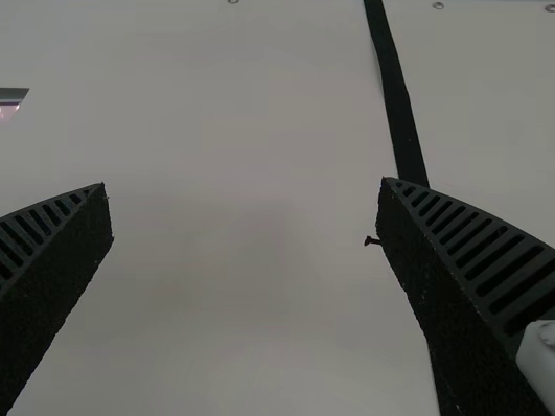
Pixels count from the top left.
**how about the point at [380, 45], is it farther than 30 cm from the camera**
yep

**Please tell me the depth of the point at [456, 91] as seen from the camera. Report lengths in centimetres.**
41.4

**How much is the distance from the point at [551, 38] to the point at [107, 153] in centimetres?**
50.5

**What is the depth value of the point at [107, 153] in centimetres?**
35.8

